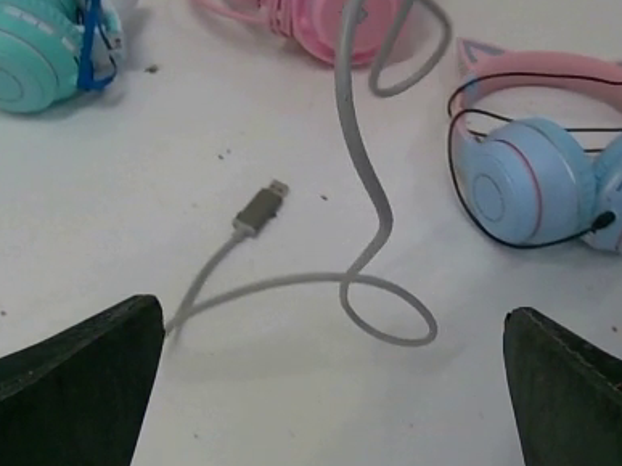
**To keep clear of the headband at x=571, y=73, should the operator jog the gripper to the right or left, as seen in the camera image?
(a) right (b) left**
b

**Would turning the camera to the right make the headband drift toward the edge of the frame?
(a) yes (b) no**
b

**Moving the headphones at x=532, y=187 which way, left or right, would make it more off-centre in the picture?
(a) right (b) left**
a

